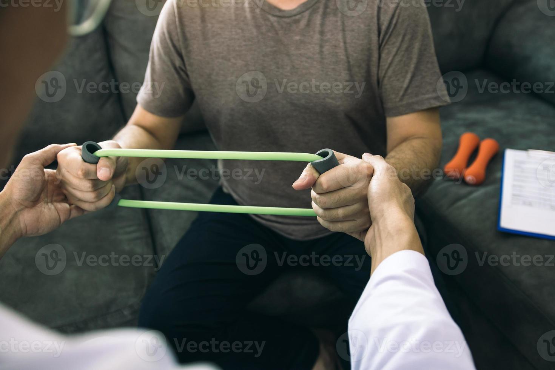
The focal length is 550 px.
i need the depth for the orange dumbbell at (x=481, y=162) 130.0 centimetres.
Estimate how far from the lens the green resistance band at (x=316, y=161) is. 83.1 centimetres.
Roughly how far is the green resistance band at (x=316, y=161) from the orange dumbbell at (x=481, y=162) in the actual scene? 63.0 centimetres.
